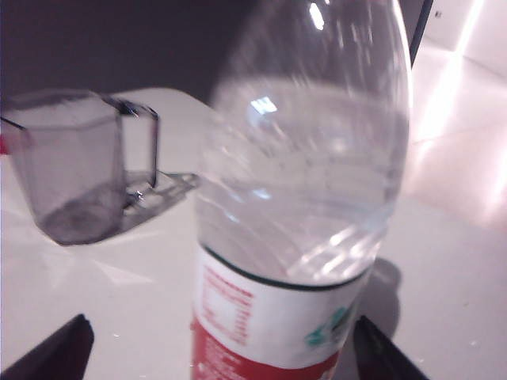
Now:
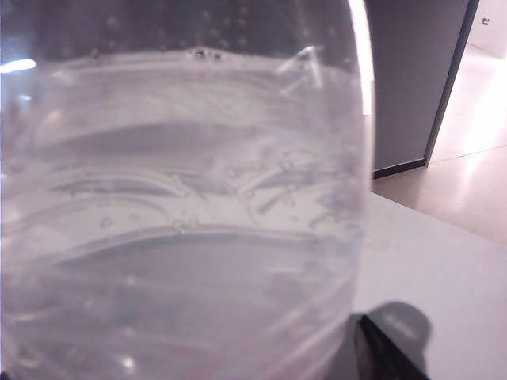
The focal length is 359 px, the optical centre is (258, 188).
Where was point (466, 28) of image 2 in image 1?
[422, 21]
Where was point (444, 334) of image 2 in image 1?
[411, 279]
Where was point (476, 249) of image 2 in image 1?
[433, 218]
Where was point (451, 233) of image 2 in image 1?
[414, 205]
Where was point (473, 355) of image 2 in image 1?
[433, 293]
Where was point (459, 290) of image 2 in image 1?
[421, 249]
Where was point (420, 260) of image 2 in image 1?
[390, 226]
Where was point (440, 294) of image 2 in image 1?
[406, 252]
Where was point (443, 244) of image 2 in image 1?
[407, 214]
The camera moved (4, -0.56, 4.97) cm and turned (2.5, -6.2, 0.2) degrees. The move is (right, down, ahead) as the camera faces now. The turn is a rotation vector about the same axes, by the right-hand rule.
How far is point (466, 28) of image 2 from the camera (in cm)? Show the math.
In image 1: (422, 21)
Lens distortion: small
Corrected for the turn = (422, 21) rotated by (-2.5, 6.2, -0.2) degrees = (467, 30)
Shift in y = 30 - 28 = 2 px, too small to triangulate
Depth ~ 210.8 cm
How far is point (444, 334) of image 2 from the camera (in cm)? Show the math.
In image 1: (411, 279)
Lens distortion: small
Corrected for the turn = (411, 279) rotated by (-2.5, 6.2, -0.2) degrees = (462, 301)
Shift in y = 301 - 334 = -33 px
Pixels from centre = 301 - 188 = 113 px
Depth = (focal length * move down - pixels from centre * move ahead) / shift = (359 * (-0.56) - 113 * 4.97) / (-33) = (-201.04 - 561.61) / (-33) = -762.65 / (-33) = 23.1 cm
